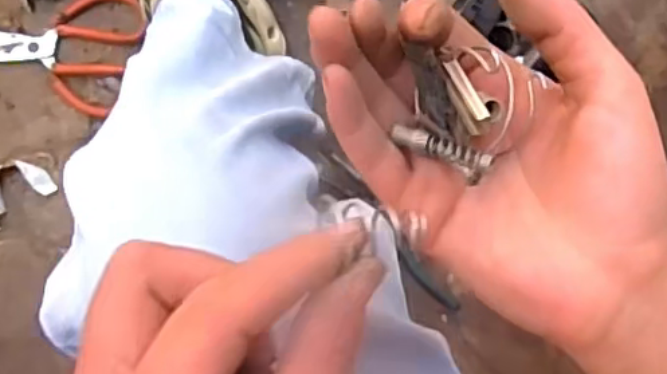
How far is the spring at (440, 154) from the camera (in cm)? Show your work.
Edge pixels: (392, 129), (487, 171)
Actual size ≈ 3.5 cm
Size in pixels = √((487 - 392)² + (171 - 129)²) = 104 px
Focal length ≈ 760 px
Distance from the camera = focal length · actual size / size in pixels = 760 · 3.5 / 104 = 25.6 cm
